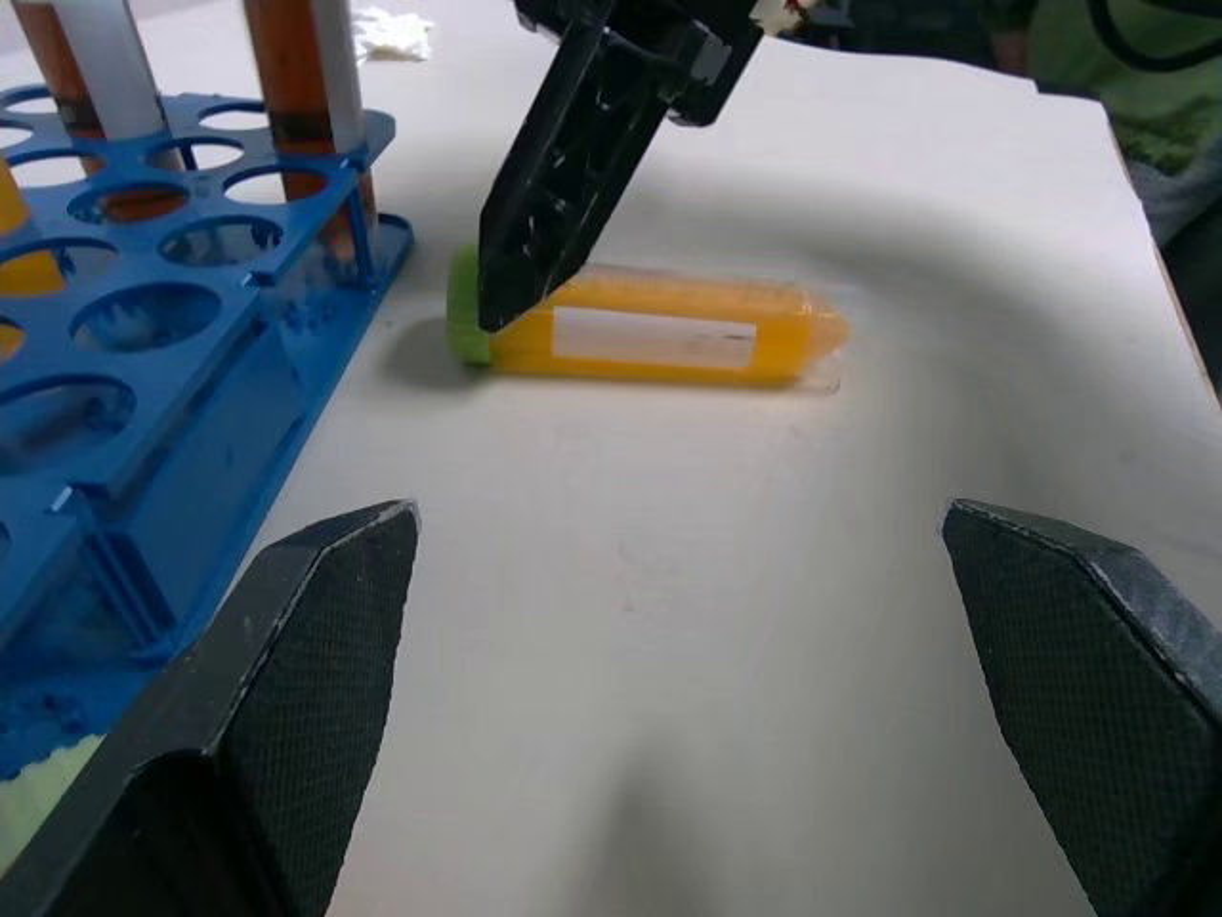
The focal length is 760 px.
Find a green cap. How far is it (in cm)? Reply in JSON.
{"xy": [468, 339], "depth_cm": 21.4}
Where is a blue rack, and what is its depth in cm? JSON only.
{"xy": [167, 383], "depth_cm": 14.0}
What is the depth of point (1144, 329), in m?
0.263
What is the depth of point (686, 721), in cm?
14.3
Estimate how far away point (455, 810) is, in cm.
12.8
